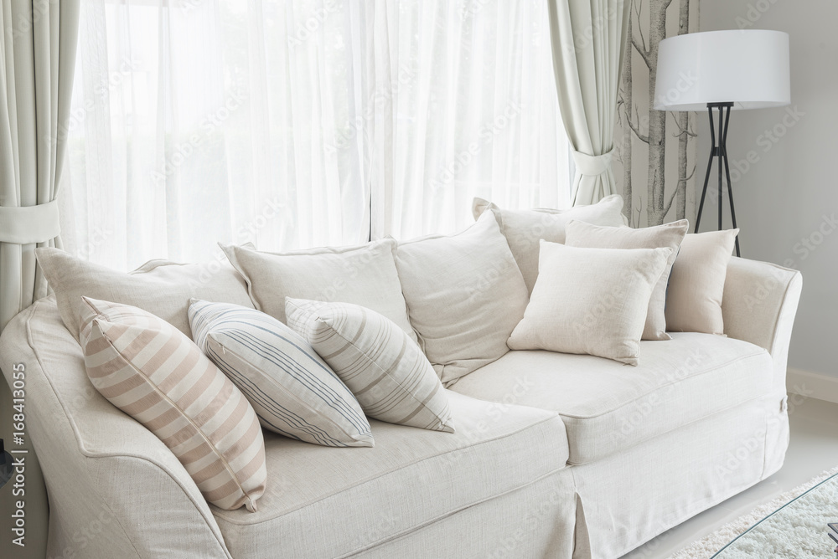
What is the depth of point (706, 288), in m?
2.512
